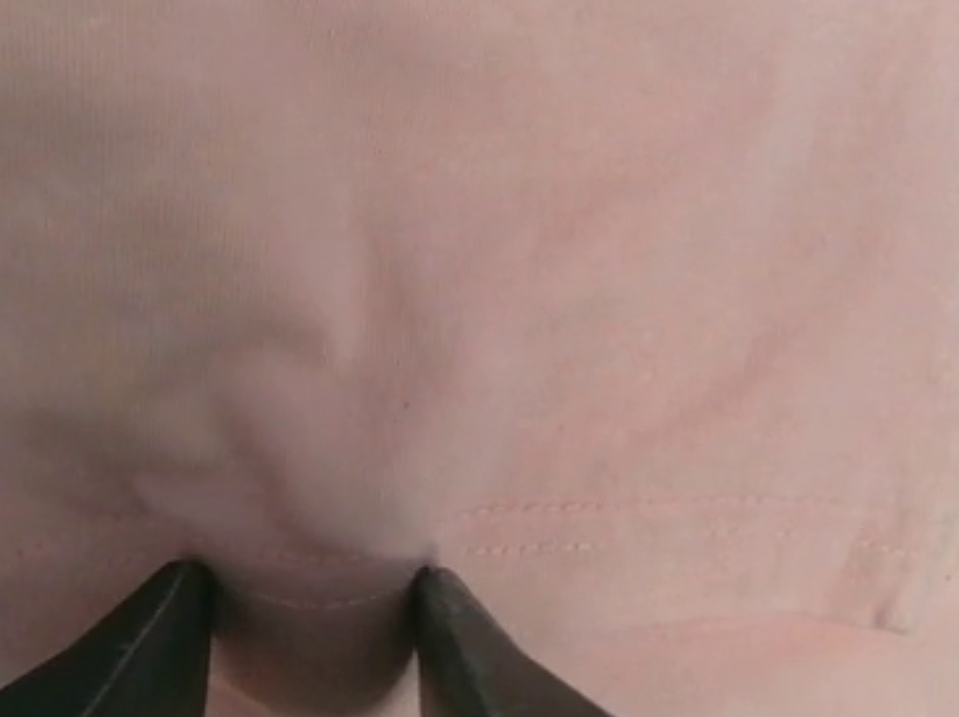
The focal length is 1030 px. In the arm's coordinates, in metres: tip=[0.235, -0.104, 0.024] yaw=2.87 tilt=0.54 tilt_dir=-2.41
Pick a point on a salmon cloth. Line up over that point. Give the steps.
Salmon cloth: pixel (350, 119)
Going straight down, the gripper lands at: (300, 566)
Offset right in the picture ≈ 0.011 m
Offset up in the picture ≈ 0.063 m
Picture right, in the arm's axes = (cos(yaw), sin(yaw)) = (cos(2.87), sin(2.87)) = (-0.963, 0.268)
Picture up, in the arm's axes = (-sin(yaw), cos(yaw)) = (-0.268, -0.963)
Move = offset right × picture right + offset up × picture up = 0.011 × (-0.963, 0.268) + 0.063 × (-0.268, -0.963) = (-0.027, -0.058) m
Goal = tip + move = (0.235, -0.104) + (-0.027, -0.058) = (0.208, -0.162) m
Length of the move = √((-0.027)² + (-0.058)²) = 0.064 m
Lined up before moving (within 0.02 m)? 0.064 ≥ 0.02, so no
